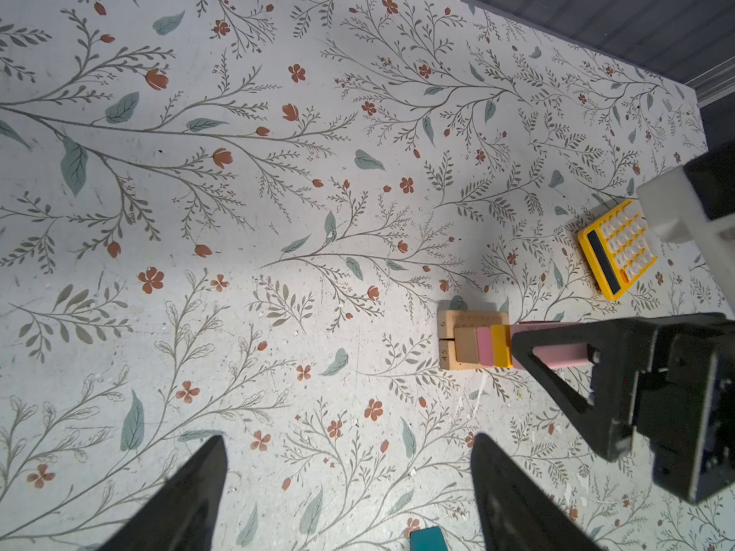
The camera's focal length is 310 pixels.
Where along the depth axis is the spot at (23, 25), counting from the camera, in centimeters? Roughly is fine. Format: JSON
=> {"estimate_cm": 21}
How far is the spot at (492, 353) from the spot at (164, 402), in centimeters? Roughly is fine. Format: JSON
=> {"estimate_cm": 24}
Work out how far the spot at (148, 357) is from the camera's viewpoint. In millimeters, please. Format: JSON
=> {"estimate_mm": 206}
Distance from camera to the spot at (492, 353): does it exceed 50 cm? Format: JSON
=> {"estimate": false}
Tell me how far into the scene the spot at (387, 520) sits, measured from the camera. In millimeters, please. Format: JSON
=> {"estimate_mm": 254}
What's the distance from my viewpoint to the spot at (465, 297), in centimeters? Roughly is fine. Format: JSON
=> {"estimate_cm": 32}
